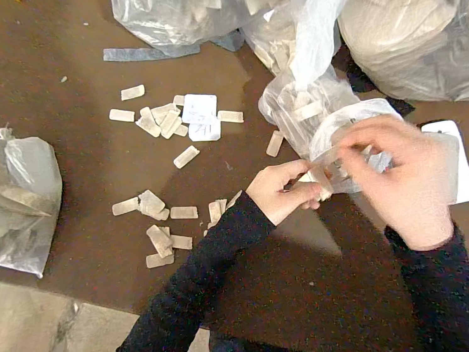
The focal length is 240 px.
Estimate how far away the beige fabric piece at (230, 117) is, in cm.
38.5
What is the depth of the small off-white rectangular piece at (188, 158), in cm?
37.6
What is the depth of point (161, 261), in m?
0.351
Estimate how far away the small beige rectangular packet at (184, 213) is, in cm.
36.6
